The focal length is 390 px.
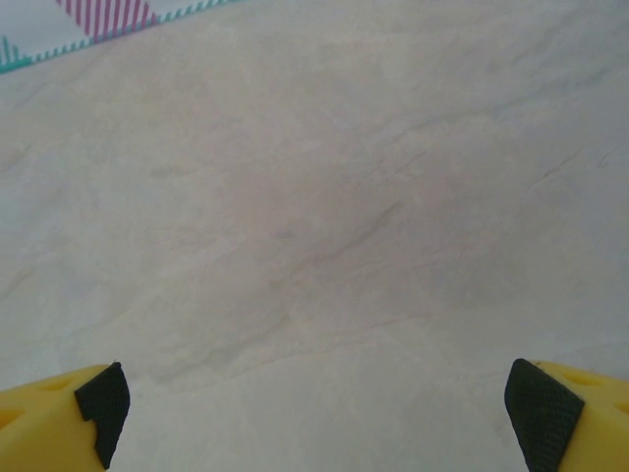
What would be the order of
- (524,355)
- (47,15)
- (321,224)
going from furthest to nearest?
(47,15) → (321,224) → (524,355)

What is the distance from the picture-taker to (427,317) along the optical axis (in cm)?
20.6

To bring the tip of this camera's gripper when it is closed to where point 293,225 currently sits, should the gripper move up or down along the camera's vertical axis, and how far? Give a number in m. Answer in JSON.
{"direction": "up", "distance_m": 0.043}

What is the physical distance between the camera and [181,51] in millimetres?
358

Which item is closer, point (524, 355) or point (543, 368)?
point (543, 368)

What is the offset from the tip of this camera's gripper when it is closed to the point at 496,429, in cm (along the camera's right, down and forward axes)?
(8.6, 5.4, 8.5)

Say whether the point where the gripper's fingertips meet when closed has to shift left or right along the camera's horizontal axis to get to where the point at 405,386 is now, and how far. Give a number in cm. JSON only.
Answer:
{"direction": "right", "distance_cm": 4.7}

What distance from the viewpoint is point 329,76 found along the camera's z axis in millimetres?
294

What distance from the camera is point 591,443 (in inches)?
2.61

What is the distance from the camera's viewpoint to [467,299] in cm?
20.4

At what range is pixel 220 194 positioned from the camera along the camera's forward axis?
0.278 metres

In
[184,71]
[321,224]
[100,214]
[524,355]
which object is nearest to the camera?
[524,355]

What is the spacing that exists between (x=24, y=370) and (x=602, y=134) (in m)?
0.397

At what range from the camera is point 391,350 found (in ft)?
0.671

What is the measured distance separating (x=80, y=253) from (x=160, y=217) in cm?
7.1

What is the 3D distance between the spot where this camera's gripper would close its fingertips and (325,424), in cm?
12.3

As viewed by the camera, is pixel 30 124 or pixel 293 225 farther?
pixel 30 124

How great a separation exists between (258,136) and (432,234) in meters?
0.148

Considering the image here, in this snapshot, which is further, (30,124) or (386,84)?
(30,124)

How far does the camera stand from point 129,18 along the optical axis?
1.359 ft

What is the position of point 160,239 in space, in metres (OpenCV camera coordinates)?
(-0.107, 0.002, 0.276)

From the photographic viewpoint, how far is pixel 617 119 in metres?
0.220

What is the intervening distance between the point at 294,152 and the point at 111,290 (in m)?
0.161

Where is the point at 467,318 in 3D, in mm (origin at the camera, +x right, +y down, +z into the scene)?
(82, 42, 201)

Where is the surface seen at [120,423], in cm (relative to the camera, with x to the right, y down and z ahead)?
(-4.5, 4.4, 9.1)

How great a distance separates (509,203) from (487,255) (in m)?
0.034

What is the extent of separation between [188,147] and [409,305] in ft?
0.681
